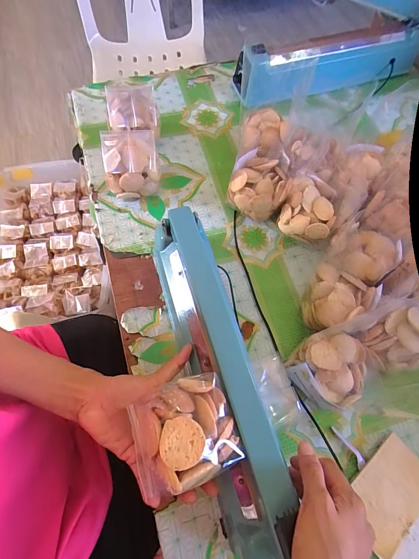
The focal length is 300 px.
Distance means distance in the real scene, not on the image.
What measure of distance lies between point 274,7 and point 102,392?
1.933 m

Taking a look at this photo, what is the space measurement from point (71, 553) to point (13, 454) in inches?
6.32

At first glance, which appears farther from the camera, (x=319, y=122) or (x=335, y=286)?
(x=319, y=122)

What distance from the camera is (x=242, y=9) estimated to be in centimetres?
148.5

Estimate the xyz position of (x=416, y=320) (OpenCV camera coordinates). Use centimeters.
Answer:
(26.1, 5.1, 37.2)

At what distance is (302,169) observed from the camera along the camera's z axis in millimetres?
457

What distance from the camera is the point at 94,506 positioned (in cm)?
35.0

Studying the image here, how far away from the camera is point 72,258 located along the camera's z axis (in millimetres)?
1011

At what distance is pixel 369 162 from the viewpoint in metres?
0.466

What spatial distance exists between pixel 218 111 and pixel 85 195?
0.689 metres

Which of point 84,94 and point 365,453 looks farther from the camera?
point 84,94

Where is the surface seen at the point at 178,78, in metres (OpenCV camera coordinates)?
(-0.065, -0.423, 0.624)

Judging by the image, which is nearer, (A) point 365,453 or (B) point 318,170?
(A) point 365,453

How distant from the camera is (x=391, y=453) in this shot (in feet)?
1.215

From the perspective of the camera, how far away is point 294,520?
0.740ft

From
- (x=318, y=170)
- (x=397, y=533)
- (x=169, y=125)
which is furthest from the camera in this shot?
(x=169, y=125)

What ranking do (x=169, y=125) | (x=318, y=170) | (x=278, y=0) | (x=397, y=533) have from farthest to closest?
(x=278, y=0), (x=169, y=125), (x=318, y=170), (x=397, y=533)

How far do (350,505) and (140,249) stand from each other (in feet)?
1.299

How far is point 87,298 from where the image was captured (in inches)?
33.84

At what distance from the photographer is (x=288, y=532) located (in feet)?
0.733

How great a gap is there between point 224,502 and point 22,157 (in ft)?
5.685

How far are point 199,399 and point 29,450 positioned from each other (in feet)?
0.582

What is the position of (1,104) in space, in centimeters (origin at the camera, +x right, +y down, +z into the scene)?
(-105.5, -89.1, 150.4)
